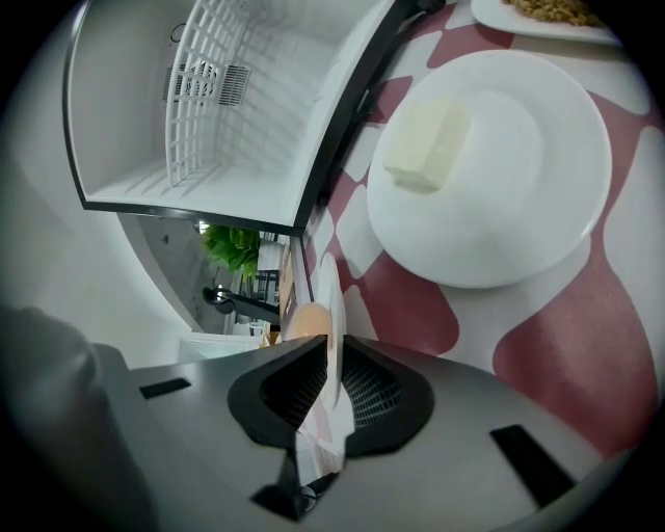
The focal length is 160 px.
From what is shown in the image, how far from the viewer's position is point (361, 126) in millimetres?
176

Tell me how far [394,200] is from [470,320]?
0.309ft

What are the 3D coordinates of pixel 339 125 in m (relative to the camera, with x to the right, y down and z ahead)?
(0.007, -0.167, 0.155)

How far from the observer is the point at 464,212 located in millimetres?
66

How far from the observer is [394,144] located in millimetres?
85

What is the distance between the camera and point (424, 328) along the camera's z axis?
86 millimetres

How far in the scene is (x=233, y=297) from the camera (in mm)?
746

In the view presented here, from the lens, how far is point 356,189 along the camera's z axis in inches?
6.91

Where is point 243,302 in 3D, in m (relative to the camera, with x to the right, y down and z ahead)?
(-0.474, 0.215, 0.751)

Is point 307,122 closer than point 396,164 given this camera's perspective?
No

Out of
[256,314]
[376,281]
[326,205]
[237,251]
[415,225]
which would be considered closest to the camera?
[415,225]

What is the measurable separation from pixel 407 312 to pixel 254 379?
9.8 cm

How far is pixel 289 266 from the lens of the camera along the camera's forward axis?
0.329m

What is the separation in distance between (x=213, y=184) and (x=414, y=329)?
1.176 ft

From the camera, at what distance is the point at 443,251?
73 mm

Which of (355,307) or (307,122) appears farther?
(307,122)

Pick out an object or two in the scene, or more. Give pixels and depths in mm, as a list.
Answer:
- egg [304,320]: 141 mm
- pale block [426,144]: 68 mm

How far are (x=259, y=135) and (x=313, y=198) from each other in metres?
0.248
